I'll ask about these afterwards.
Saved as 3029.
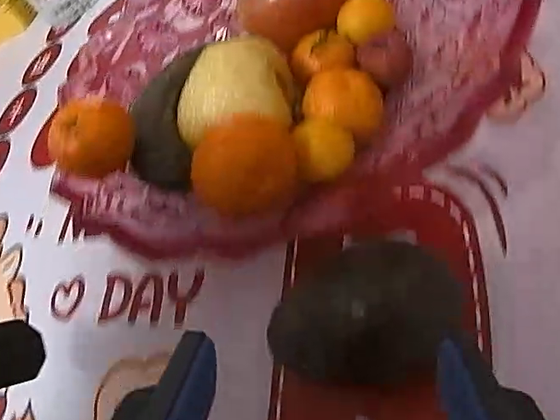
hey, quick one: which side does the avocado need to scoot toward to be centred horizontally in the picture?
left
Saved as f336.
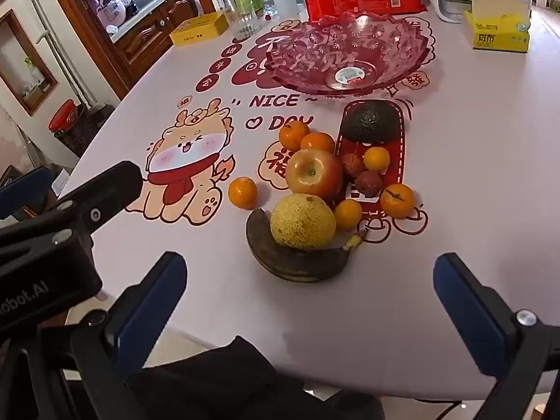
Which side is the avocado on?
right
